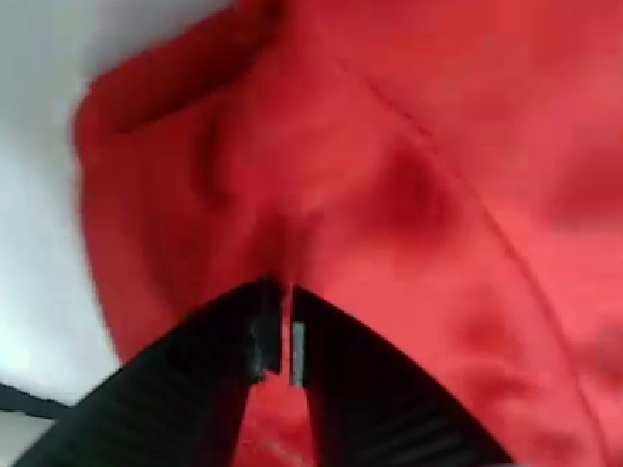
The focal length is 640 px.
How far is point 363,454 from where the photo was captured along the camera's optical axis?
0.289 ft

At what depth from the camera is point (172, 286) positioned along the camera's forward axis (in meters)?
0.149

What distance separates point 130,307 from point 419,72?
9.2 centimetres

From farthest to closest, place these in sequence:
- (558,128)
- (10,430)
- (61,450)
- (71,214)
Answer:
(10,430), (71,214), (558,128), (61,450)

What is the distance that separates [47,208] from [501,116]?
0.100 metres

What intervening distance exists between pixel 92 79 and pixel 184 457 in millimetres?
73

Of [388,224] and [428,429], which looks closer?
[428,429]

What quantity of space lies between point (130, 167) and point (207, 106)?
23 mm

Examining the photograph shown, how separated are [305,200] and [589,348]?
0.233 feet

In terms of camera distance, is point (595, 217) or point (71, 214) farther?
point (71, 214)

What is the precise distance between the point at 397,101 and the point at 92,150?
63 mm

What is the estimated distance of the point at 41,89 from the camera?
0.408 feet

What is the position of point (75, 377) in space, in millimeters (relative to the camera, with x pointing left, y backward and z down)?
(69, -189, 42)

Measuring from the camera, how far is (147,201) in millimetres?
135

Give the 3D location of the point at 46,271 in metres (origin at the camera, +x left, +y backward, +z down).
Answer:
(0.066, -0.160, 0.009)

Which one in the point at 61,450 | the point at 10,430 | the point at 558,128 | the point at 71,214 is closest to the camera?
the point at 61,450

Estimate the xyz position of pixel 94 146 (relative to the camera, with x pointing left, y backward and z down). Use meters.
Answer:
(0.044, -0.130, -0.018)

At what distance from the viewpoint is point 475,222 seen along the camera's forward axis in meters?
0.125

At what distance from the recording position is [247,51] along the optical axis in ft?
0.363

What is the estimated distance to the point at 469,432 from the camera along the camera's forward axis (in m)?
0.091

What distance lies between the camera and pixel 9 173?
14.0cm

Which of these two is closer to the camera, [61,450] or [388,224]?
[61,450]

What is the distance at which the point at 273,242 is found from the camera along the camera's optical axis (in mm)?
135
